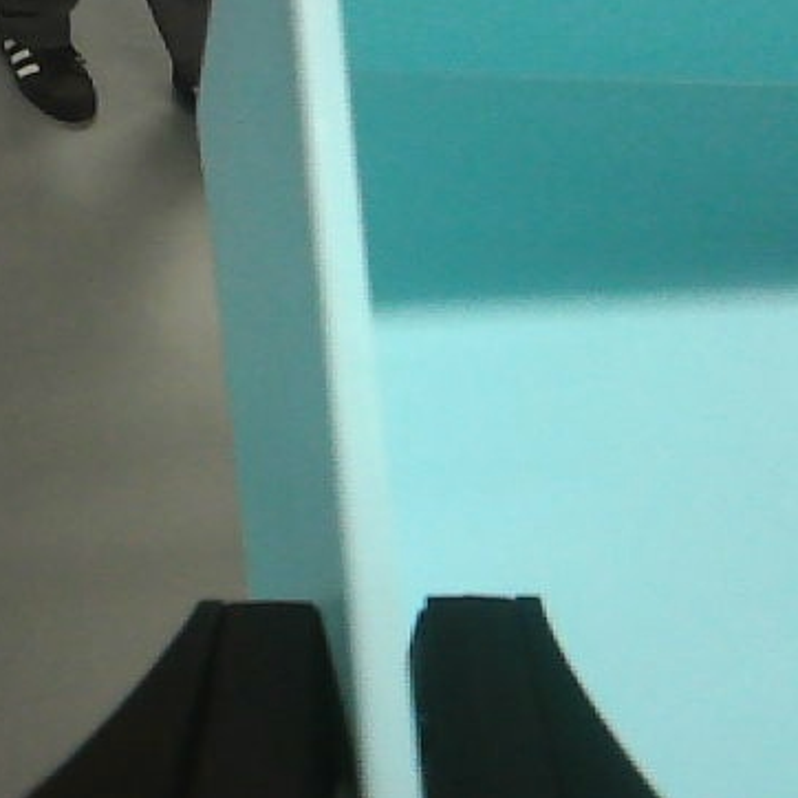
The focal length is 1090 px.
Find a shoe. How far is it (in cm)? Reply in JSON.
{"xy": [54, 80], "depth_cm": 160.5}
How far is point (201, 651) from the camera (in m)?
0.10
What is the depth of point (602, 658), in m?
0.23
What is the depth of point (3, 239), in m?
1.52
